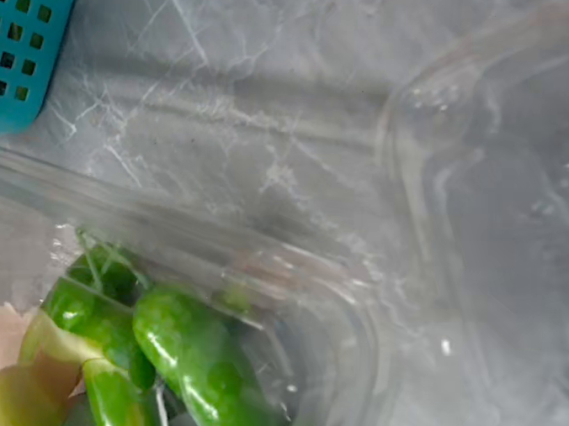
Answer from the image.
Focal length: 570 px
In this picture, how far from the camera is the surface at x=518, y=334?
roughly 16.2 cm
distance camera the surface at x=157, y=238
roughly 21.3 cm
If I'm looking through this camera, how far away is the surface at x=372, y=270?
roughly 17.8 cm
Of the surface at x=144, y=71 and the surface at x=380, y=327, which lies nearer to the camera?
the surface at x=380, y=327
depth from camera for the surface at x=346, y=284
roughly 18.1 cm
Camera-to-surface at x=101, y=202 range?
roughly 22.7 cm
